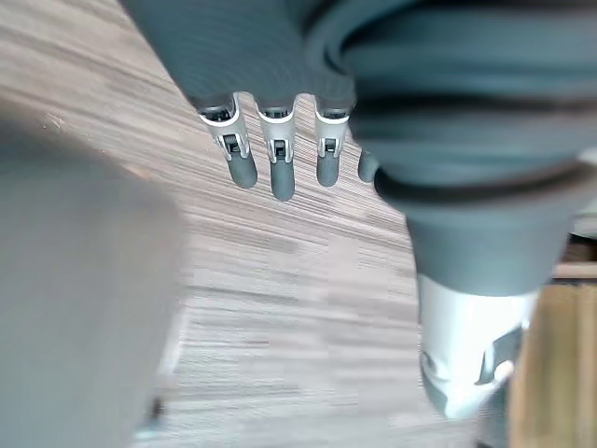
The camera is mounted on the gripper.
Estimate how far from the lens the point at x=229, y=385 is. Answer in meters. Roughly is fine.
~0.54 m

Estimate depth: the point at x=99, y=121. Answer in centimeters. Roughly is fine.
~47 cm

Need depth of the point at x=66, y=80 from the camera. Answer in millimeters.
~450 mm

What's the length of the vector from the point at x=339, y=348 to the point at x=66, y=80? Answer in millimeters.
~733 mm

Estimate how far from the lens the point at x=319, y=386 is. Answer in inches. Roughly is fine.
~25 in

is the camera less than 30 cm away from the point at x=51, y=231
yes

